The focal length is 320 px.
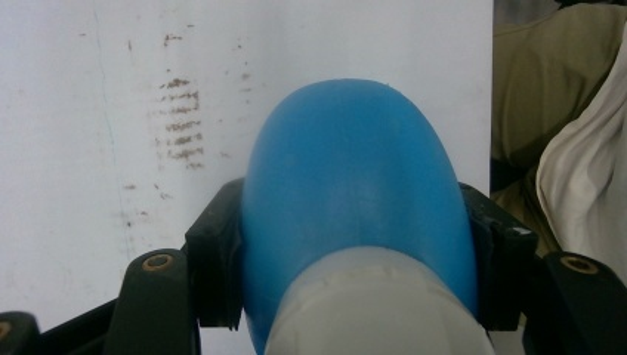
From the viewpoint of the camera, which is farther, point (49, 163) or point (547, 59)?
point (547, 59)

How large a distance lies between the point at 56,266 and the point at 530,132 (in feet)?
1.63

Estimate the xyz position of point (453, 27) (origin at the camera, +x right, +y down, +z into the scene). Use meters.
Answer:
(0.102, -0.110, 0.234)

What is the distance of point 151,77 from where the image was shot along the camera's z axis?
0.25 metres

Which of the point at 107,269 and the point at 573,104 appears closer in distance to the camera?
the point at 107,269

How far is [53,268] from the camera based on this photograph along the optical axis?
11.04 inches

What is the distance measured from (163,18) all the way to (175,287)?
0.818ft

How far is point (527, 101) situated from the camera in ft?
1.15

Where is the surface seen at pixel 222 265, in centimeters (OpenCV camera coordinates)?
(-2.1, 2.1, 7.5)

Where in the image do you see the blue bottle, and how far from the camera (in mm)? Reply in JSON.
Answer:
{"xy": [355, 193], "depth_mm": 79}

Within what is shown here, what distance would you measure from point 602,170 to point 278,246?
0.39 meters

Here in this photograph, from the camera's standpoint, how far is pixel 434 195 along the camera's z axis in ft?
0.27

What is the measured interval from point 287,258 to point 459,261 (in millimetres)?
43

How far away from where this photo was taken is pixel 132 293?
62mm

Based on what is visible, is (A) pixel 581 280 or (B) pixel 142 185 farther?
(B) pixel 142 185

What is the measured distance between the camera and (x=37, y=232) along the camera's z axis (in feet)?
0.91

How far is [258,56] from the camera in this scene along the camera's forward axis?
24.5 cm

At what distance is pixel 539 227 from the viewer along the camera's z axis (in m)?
0.37
